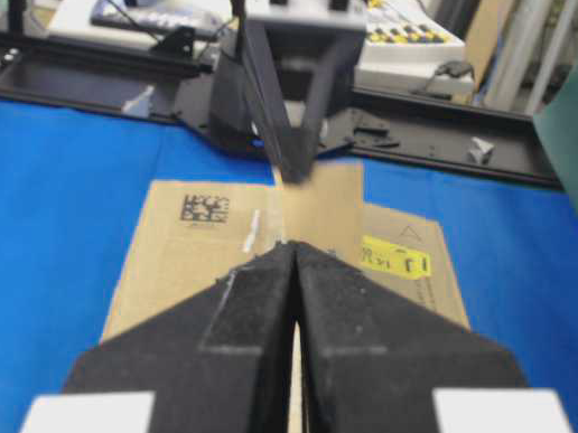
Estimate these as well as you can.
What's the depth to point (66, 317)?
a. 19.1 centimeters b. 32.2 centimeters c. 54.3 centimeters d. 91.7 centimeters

c.

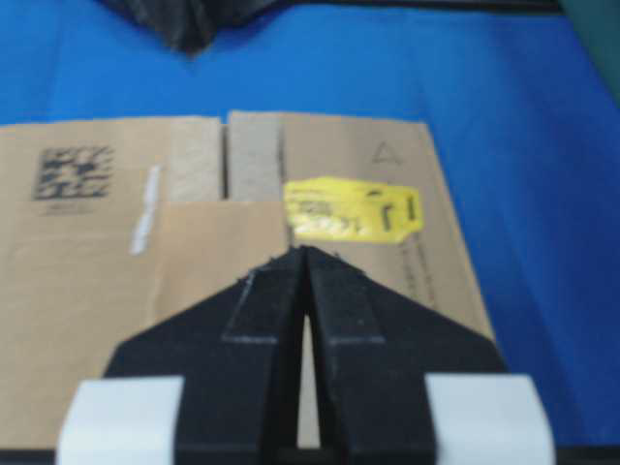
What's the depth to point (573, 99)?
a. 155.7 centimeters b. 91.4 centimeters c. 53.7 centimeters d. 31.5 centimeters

c.

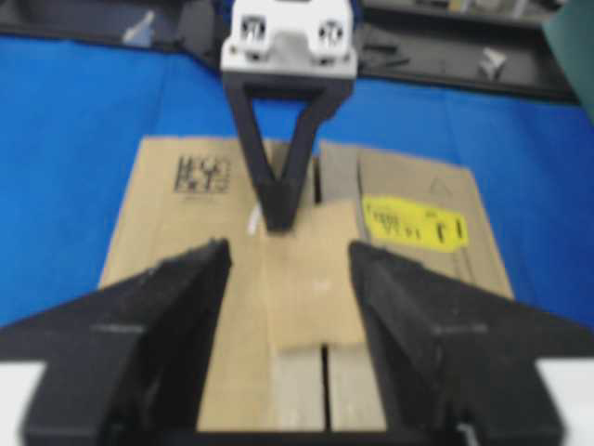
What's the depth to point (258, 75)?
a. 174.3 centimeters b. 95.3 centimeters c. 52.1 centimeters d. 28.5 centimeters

d.

